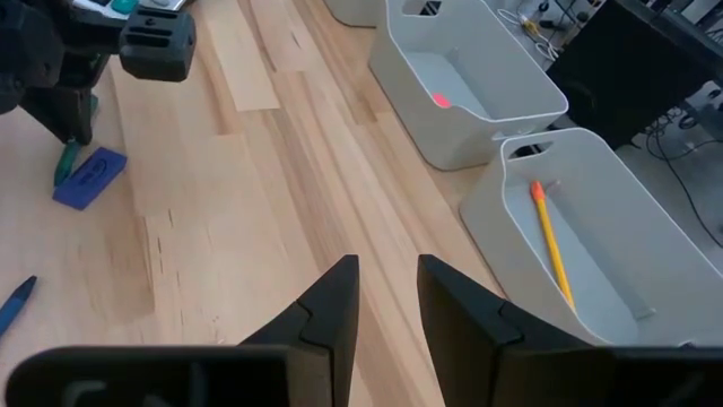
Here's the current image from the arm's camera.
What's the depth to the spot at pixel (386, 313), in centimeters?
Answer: I'd estimate 27.6 centimeters.
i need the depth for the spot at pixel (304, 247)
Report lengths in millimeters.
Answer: It's 285 millimeters away.
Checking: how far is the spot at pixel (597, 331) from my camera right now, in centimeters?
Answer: Depth: 32.0 centimeters.
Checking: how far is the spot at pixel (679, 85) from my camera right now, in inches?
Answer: Depth: 67.9 inches.
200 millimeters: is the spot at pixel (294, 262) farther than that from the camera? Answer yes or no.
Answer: Yes.
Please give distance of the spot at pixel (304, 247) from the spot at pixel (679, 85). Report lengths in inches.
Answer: The distance is about 87.4 inches.
